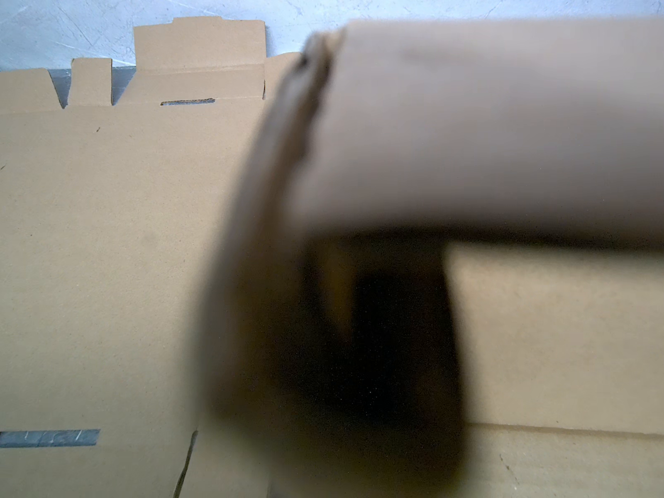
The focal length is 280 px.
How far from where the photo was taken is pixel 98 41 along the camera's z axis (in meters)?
0.348

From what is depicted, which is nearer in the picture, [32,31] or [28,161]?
[28,161]

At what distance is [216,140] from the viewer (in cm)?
26.0

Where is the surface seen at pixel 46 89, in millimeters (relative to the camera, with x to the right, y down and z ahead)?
(-302, -158, 301)

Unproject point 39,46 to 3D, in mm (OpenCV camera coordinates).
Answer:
(-371, -240, 358)

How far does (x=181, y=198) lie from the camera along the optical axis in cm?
23.0

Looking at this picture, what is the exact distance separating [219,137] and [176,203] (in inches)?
2.90

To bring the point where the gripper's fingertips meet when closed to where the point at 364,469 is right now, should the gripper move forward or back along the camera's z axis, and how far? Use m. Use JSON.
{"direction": "back", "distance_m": 0.036}

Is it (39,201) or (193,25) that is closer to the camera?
(39,201)

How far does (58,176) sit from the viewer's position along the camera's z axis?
25.3cm

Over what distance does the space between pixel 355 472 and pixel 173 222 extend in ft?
0.700

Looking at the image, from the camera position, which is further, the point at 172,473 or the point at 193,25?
the point at 193,25

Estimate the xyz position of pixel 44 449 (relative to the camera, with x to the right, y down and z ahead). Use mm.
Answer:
(-149, 97, 156)

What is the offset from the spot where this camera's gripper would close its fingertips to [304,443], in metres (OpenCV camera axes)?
(-0.014, 0.026, 0.020)

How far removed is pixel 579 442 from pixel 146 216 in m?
0.300

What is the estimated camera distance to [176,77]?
1.036 feet

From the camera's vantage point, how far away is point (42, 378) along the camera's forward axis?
0.173 m

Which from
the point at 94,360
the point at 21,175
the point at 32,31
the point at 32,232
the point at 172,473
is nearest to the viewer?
the point at 172,473

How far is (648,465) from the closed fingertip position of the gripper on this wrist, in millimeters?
155

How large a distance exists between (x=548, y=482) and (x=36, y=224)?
14.42 inches

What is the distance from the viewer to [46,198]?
24.1 centimetres

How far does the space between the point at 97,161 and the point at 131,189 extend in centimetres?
5.6

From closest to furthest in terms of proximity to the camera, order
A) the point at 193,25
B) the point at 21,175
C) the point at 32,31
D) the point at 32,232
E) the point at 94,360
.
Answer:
the point at 94,360 < the point at 32,232 < the point at 21,175 < the point at 193,25 < the point at 32,31

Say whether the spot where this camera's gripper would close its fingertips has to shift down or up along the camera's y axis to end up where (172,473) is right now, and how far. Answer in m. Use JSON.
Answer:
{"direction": "down", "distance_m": 0.057}

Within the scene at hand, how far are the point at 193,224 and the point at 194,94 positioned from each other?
165 millimetres

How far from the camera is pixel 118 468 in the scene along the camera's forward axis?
0.149m

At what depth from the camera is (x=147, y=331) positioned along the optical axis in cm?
18.1
